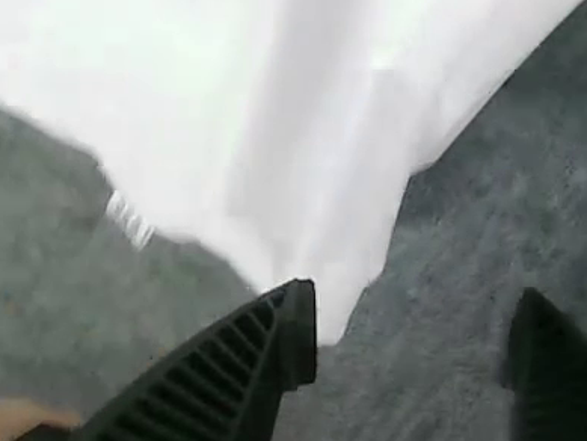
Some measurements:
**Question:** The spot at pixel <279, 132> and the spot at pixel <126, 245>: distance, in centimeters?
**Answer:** About 6.2 cm apart.

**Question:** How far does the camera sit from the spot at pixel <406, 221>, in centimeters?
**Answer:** Approximately 19.5 cm.

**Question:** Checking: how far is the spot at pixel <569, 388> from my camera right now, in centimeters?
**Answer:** Looks like 9.7 cm.

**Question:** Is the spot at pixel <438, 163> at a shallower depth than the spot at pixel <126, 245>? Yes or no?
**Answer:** yes

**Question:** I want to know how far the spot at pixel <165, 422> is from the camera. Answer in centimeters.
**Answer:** It's about 9.5 cm away.

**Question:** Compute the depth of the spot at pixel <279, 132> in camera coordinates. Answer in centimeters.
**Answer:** 18.6 cm or so.

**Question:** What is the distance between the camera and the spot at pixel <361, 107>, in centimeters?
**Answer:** Around 18.0 cm.

